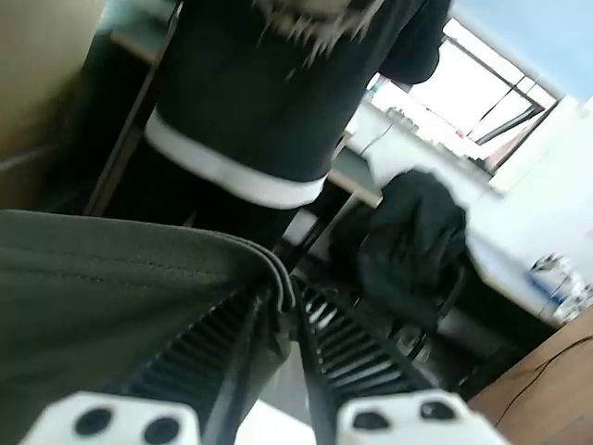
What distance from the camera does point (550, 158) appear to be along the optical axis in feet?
7.21

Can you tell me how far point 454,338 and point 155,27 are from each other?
2101 millimetres

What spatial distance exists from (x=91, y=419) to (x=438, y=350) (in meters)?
2.45

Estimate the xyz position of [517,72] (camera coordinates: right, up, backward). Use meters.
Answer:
(1.046, 0.740, -2.069)

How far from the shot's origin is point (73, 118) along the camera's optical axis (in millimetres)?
1748

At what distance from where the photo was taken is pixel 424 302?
6.457ft

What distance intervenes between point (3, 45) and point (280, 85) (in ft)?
3.28

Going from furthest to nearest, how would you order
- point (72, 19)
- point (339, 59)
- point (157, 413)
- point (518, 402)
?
point (518, 402), point (72, 19), point (339, 59), point (157, 413)

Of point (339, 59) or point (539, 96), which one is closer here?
point (339, 59)

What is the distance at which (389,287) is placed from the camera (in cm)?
191.1

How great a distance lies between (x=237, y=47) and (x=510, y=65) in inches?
74.54

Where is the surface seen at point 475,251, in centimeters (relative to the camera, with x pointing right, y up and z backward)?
(80.9, -13.7, -199.0)

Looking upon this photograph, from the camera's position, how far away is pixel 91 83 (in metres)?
1.69

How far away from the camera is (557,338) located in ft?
5.62

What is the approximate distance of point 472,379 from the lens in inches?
84.68

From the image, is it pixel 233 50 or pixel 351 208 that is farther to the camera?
pixel 351 208

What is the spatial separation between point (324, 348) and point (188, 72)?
2.098ft

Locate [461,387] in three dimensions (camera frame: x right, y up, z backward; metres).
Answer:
(0.815, -0.855, -2.185)

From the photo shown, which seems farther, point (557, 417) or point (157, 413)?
point (557, 417)

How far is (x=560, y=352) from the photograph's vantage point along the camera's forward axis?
5.430 feet

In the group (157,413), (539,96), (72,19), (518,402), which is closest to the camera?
(157,413)

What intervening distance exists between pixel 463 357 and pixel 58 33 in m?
2.30

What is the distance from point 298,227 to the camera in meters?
2.26
